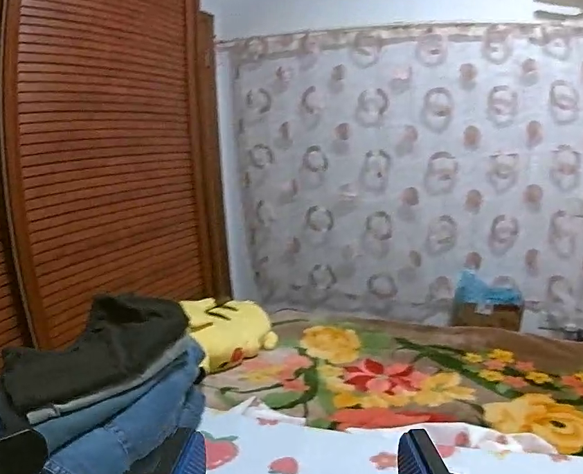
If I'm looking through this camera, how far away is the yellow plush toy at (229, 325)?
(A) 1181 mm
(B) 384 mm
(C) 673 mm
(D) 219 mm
(A) 1181 mm
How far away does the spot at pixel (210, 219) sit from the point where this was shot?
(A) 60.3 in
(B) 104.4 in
(A) 60.3 in
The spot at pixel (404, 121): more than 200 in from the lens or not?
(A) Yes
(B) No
(B) No
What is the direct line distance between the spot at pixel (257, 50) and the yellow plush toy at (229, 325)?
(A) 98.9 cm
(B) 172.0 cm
(B) 172.0 cm
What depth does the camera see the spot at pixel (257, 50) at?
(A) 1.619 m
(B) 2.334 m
(B) 2.334 m
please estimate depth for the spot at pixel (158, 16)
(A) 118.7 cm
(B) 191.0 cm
(A) 118.7 cm
